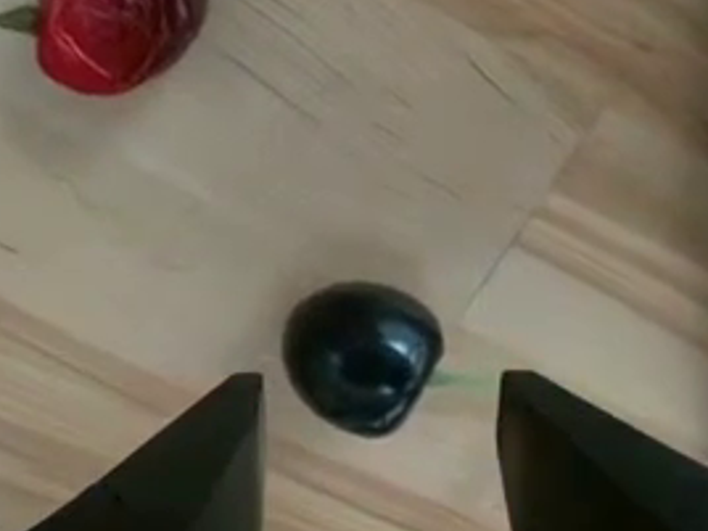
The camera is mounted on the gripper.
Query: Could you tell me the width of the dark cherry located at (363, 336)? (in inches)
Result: approximately 0.9 in
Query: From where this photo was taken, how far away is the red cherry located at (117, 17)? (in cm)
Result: approximately 11.3 cm
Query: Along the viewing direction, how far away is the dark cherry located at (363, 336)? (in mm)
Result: approximately 129 mm
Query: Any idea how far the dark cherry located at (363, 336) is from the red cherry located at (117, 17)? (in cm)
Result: approximately 5.7 cm
